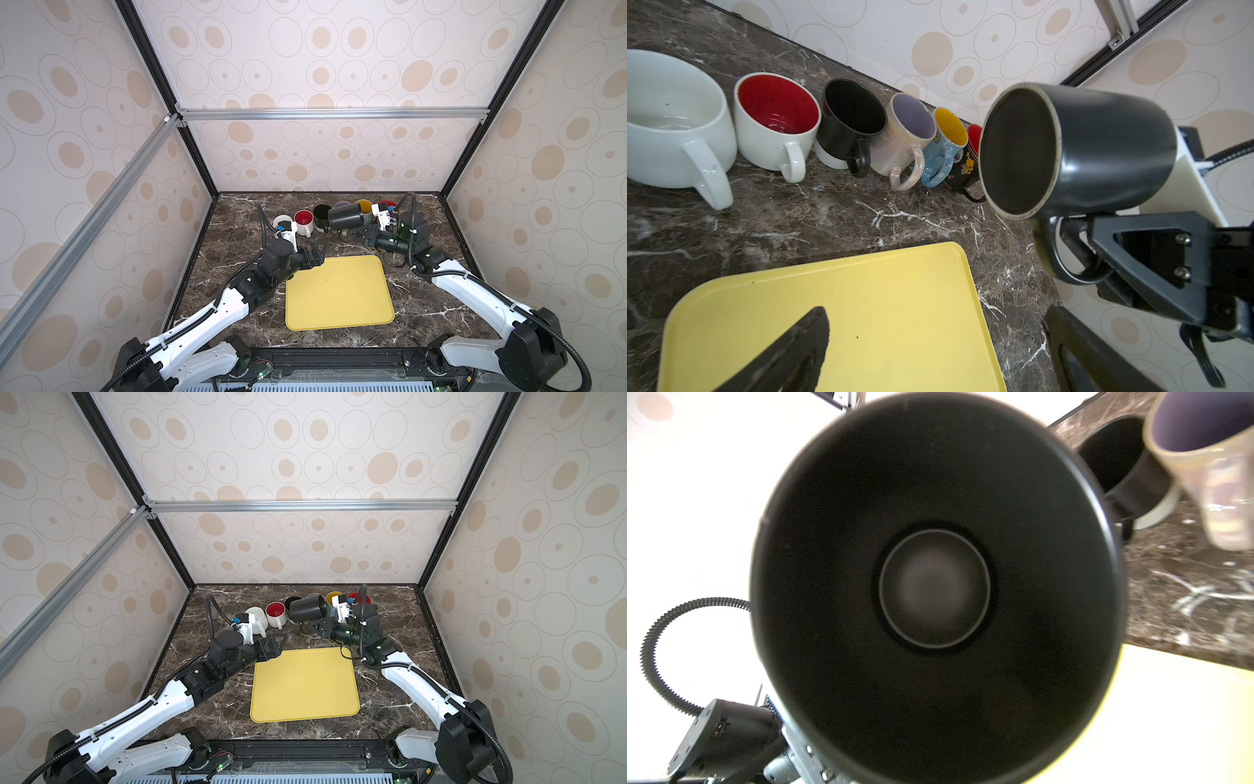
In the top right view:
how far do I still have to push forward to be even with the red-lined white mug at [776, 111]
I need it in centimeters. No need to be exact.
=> about 26 cm
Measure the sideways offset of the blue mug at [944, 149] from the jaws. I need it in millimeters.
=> right 16 mm
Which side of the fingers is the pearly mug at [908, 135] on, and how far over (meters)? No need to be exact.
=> left 0.04 m
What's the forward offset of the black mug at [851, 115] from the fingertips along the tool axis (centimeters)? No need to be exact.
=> about 31 cm
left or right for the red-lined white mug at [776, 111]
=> left
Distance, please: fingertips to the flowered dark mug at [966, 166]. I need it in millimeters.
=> about 385 mm
